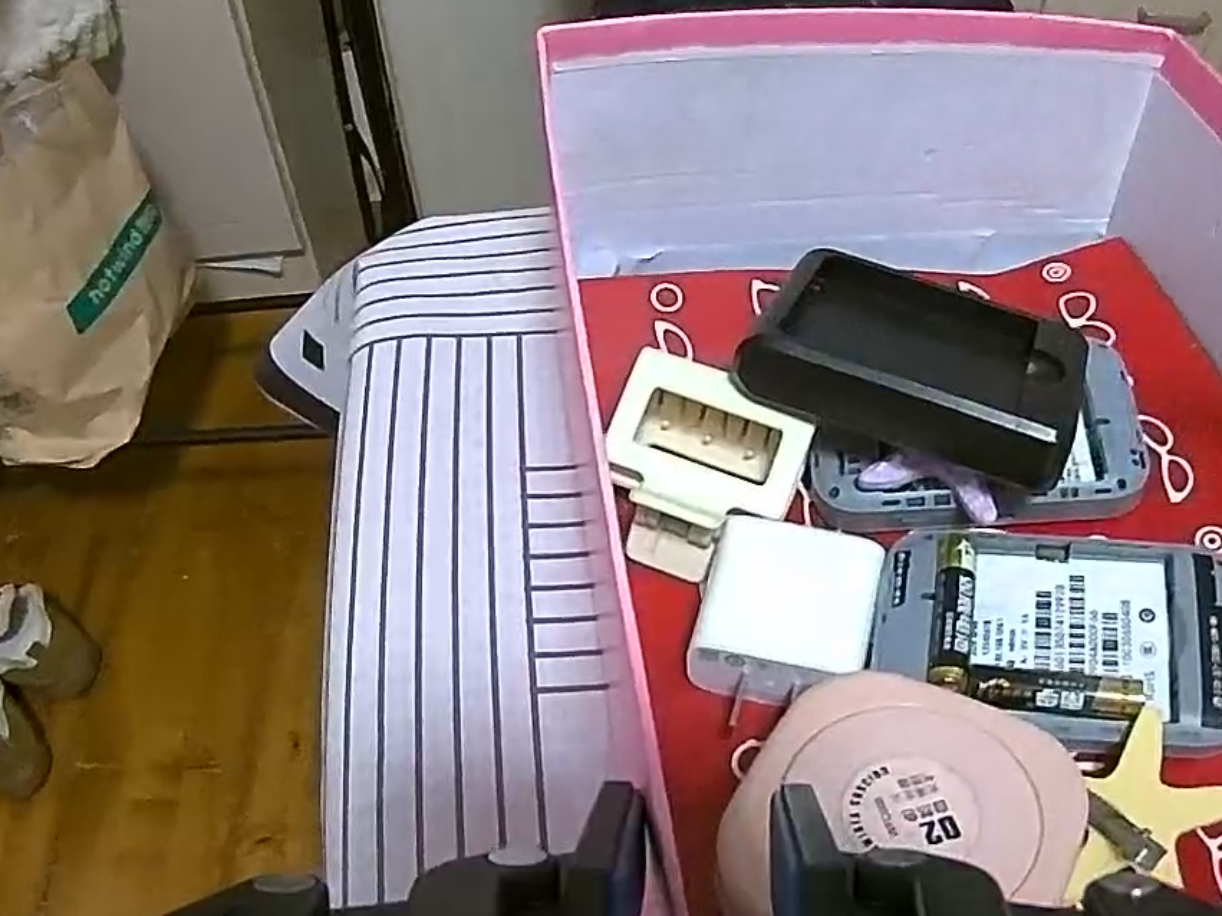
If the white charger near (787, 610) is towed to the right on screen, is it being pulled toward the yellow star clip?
Yes.

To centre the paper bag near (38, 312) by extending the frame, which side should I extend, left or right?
Left.

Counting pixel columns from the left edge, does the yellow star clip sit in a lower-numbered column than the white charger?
No.

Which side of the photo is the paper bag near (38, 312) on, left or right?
Left.

